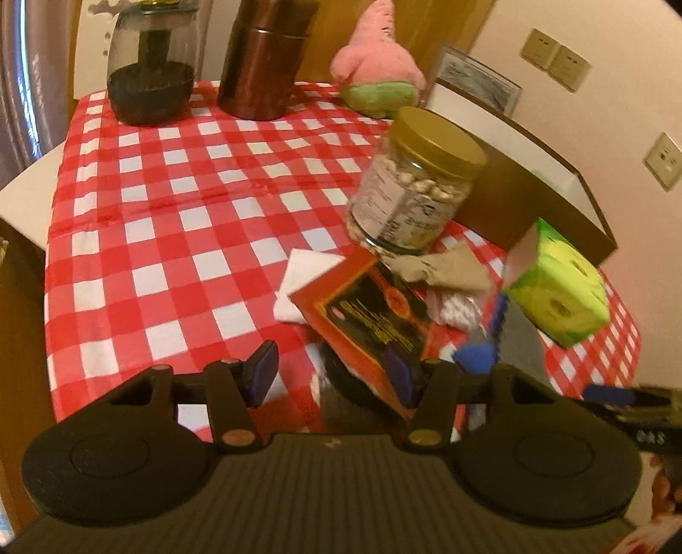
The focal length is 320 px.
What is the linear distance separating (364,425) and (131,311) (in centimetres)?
18.5

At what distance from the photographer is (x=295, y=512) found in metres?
0.04

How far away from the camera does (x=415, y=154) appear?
239 mm

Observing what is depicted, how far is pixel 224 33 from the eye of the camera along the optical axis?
2.734 feet

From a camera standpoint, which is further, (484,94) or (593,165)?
(484,94)

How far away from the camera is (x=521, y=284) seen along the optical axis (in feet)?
1.02

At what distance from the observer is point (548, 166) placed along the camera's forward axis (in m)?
0.49

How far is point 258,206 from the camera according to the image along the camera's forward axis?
313mm

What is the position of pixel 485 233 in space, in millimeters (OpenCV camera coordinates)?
(211, -50, 401)

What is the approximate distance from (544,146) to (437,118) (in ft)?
1.21

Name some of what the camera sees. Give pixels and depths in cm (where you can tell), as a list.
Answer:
- white folded cloth [303, 281]
- dark glass vessel [149, 81]
- copper canister [264, 64]: 35.5 cm
- pink plush star [375, 64]: 44.8 cm

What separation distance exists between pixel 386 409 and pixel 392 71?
50.5 cm

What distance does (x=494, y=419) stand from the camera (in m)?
0.06

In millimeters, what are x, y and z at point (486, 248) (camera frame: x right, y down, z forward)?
(209, -29, 396)

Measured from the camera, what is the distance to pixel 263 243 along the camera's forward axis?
11.32 inches

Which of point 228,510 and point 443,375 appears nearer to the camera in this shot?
point 228,510

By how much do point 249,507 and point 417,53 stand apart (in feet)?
2.69

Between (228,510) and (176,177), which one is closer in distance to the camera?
(228,510)
